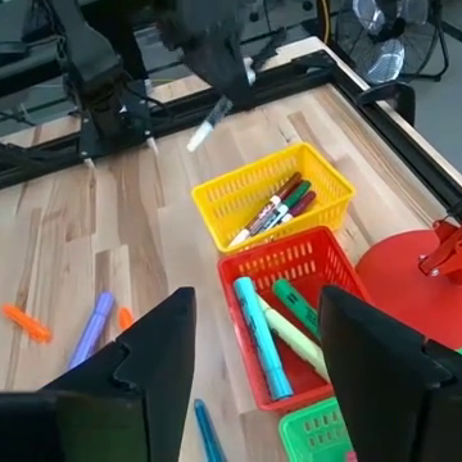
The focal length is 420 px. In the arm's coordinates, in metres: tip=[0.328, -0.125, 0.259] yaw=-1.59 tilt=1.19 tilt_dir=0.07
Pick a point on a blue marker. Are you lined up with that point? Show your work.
Blue marker: at (244, 286)
Spot straight below the gripper: below the picture
Gap right in the picture ≈ -0.042 m
Gap up in the picture ≈ 0.186 m
Picture right, in the arm's axes = (cos(yaw), sin(yaw)) = (cos(-1.59), sin(-1.59)) = (-0.019, -1.000)
Picture up, in the arm's axes = (-sin(yaw), cos(yaw)) = (1.000, -0.019)
Move = gap right × picture right + gap up × picture up = -0.042 × (-0.019, -1.000) + 0.186 × (1.000, -0.019) = (0.187, 0.038) m
New position = tip + move = (0.328, -0.125) + (0.187, 0.038) = (0.515, -0.087) m
Length of the move = √(0.187² + 0.038²) = 0.191 m
Lined up (within 0.02 m)? 0.191 ≥ 0.02, so no
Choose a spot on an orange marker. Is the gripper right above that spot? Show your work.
Orange marker: at (36, 329)
Spot straight below the gripper: below the picture
Gap right in the picture ≈ -0.283 m
Gap up in the picture ≈ 0.193 m
Picture right, in the arm's axes = (cos(yaw), sin(yaw)) = (cos(-1.59), sin(-1.59)) = (-0.019, -1.000)
Picture up, in the arm's axes = (-sin(yaw), cos(yaw)) = (1.000, -0.019)
Move = gap right × picture right + gap up × picture up = -0.283 × (-0.019, -1.000) + 0.193 × (1.000, -0.019) = (0.198, 0.279) m
New position = tip + move = (0.328, -0.125) + (0.198, 0.279) = (0.526, 0.154) m
Length of the move = √(0.198² + 0.279²) = 0.342 m
Lined up (within 0.02 m)? 0.342 ≥ 0.02, so no
